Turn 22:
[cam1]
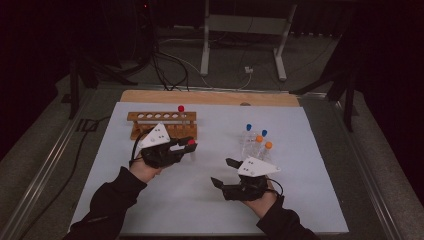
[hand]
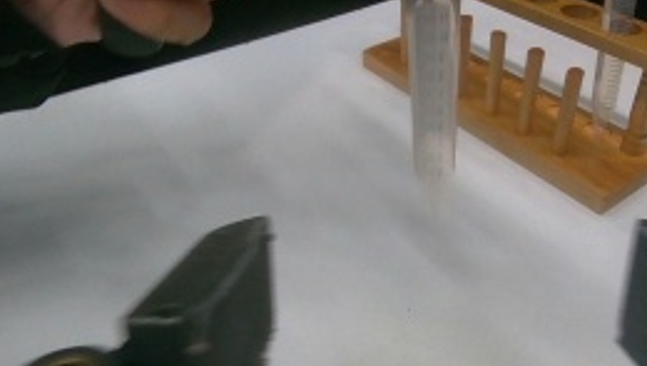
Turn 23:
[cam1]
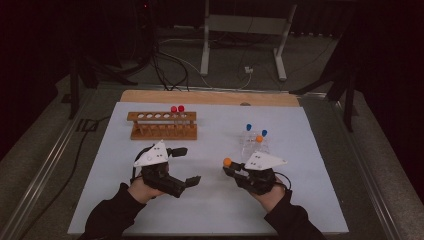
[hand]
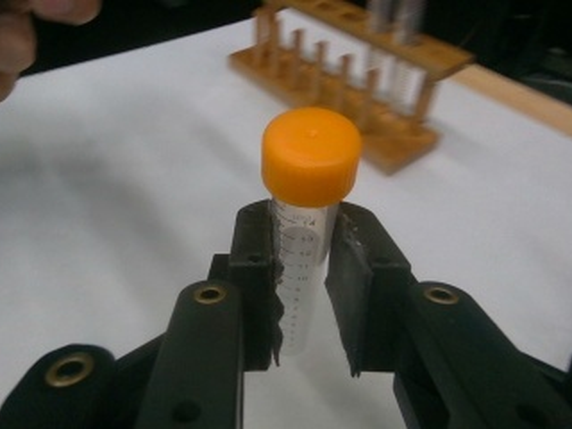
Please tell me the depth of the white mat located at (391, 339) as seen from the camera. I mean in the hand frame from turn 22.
about 0.251m
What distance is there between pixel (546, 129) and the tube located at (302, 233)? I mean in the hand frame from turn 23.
about 0.398m
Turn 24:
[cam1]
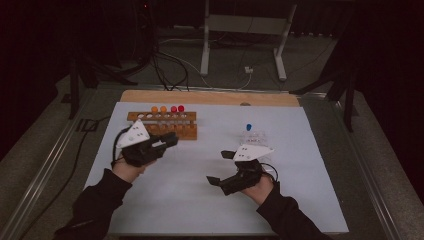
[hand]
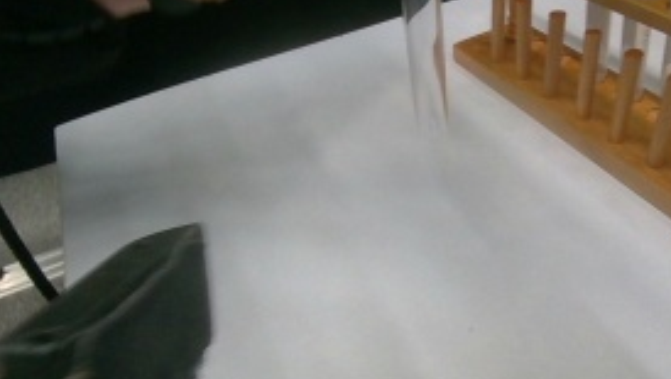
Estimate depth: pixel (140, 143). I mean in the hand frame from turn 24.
about 0.426m
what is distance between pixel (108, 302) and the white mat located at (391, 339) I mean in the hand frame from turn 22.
about 0.148m
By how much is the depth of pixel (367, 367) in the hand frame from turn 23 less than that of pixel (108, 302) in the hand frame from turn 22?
0.206m
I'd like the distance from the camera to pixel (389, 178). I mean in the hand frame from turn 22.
about 0.347m
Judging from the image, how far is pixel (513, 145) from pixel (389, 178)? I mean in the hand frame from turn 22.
about 0.084m
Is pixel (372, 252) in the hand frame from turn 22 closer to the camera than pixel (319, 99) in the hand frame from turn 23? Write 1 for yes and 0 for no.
1
